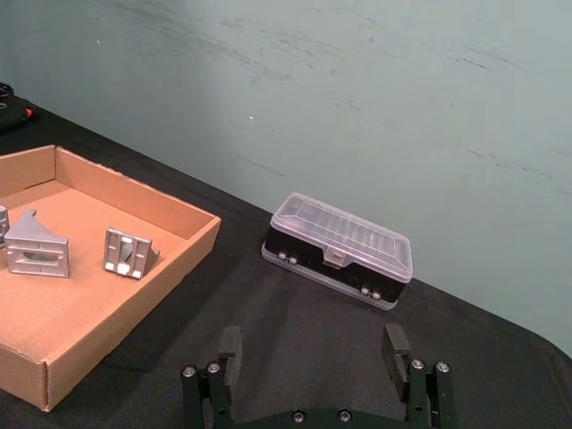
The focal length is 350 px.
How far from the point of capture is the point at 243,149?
2.482 feet

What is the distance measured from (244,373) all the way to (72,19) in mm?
890

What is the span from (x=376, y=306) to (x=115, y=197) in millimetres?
298

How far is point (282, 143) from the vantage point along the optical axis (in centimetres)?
72.2

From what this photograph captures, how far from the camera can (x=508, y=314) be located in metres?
0.687

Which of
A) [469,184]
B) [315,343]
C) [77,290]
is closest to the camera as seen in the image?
[77,290]

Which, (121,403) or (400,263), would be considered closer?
(121,403)

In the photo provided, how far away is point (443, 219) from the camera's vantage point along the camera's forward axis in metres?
0.665

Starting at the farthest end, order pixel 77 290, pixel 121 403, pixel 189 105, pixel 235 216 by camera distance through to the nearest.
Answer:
1. pixel 189 105
2. pixel 235 216
3. pixel 77 290
4. pixel 121 403

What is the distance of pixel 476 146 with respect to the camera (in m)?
0.602

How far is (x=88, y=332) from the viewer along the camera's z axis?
0.199 metres

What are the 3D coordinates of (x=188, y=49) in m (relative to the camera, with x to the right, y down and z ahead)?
(-0.199, -0.341, 0.719)

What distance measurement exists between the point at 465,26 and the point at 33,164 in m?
0.624

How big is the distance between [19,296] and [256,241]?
22.5 cm

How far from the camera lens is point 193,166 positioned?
32.08 inches

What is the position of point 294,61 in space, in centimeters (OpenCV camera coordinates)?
(1.7, -28.9, 65.7)

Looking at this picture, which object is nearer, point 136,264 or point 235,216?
point 136,264

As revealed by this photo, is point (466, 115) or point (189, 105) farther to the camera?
point (189, 105)

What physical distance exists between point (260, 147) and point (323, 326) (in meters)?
0.493

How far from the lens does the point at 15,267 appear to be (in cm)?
26.0

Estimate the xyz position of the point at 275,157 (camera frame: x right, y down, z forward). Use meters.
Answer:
(-0.020, -0.120, 0.738)

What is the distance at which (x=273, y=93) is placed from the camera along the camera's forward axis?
0.692 meters

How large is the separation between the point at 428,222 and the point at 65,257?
0.606m
